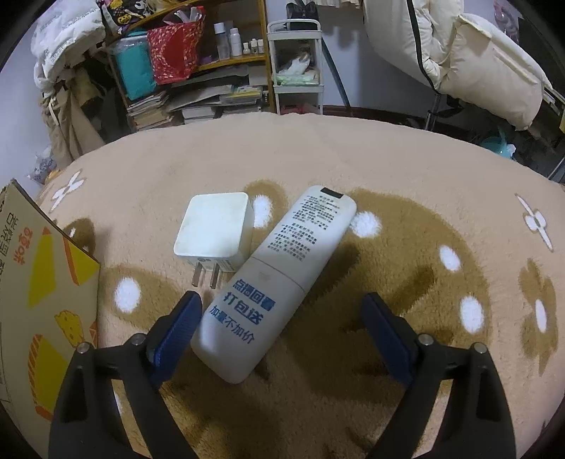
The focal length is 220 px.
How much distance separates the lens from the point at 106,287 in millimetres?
126

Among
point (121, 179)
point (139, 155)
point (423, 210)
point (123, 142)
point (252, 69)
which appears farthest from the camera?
point (252, 69)

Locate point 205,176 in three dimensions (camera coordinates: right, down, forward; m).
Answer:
(-0.071, -0.055, 0.190)

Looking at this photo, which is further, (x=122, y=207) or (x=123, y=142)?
(x=123, y=142)

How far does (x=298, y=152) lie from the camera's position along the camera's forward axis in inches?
7.94

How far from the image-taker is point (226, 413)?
0.09m

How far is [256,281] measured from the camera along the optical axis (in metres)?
0.11

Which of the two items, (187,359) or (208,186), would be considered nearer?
(187,359)

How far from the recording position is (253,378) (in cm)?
10.0

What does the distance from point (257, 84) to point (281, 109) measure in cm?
16.8

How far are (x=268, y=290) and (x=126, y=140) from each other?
1.191 ft

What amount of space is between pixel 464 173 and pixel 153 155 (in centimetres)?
38.3

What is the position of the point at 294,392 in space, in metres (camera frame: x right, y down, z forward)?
(0.007, 0.084, 0.094)

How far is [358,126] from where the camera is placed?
239 millimetres

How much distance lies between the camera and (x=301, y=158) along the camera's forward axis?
195 millimetres

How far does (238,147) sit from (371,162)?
0.14 metres

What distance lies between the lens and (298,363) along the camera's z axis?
0.338ft
